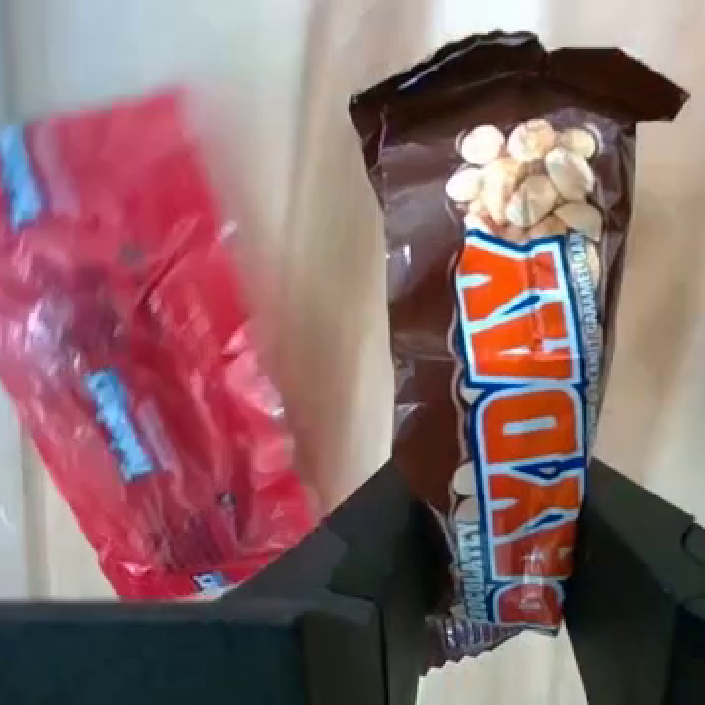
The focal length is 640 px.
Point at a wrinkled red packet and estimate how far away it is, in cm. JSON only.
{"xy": [112, 392], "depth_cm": 13.2}
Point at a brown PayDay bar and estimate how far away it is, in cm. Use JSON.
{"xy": [514, 294], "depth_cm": 6.7}
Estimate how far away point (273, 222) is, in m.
0.131
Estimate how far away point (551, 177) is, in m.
0.067
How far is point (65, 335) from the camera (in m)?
0.129
